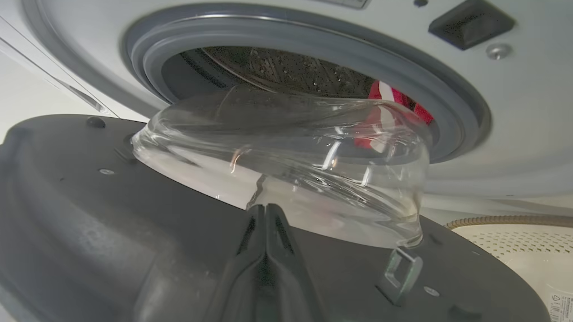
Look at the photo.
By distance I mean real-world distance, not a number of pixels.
Query: What is the direct line distance between the point at (475,125) and the point at (465,175)? Answer in a sentence.
Result: The straight-line distance between the point at (475,125) and the point at (465,175) is 0.151 m.
Query: What is the direct line distance between the point at (492,221) and the point at (546,256)? Answer in a sentence.
Result: The straight-line distance between the point at (492,221) and the point at (546,256) is 0.122 m.
Query: What is the direct line distance between the point at (465,188) and the point at (531,188)? Answer in a sentence.
Result: The straight-line distance between the point at (465,188) and the point at (531,188) is 0.079 m.
Query: Estimate the camera's range to the point at (465,188). Answer in a sentence.
Result: The point at (465,188) is at a depth of 0.348 m.
Query: What's the camera depth reading for the point at (475,125)? Answer in a sentence.
Result: The camera sees the point at (475,125) at a depth of 0.182 m.
Query: How far from the camera would you say the point at (465,175) is? Answer in a sentence.
Result: Measured from the camera, the point at (465,175) is 0.308 m away.
Query: How far from the camera would you say the point at (128,92) is? Answer in a sentence.
Result: The point at (128,92) sits 0.300 m from the camera.
